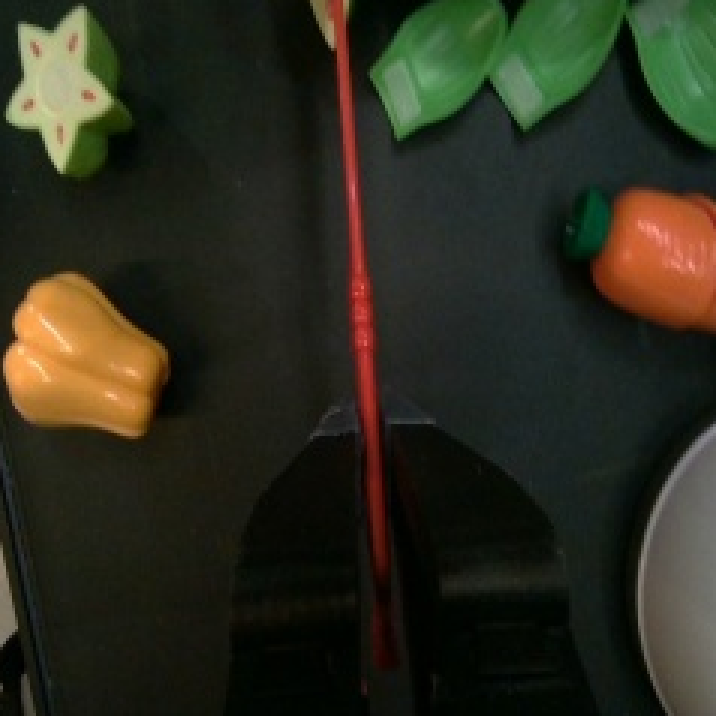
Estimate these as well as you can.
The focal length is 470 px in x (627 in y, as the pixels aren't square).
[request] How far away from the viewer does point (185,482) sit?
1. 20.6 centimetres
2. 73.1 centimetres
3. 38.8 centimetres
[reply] 1
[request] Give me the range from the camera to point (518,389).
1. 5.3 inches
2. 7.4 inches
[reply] 2
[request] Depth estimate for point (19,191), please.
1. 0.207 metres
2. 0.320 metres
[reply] 1
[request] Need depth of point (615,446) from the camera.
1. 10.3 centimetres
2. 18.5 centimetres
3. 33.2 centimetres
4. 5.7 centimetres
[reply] 2
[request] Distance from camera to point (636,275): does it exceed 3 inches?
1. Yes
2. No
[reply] 1
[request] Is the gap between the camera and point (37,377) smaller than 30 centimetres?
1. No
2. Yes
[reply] 2
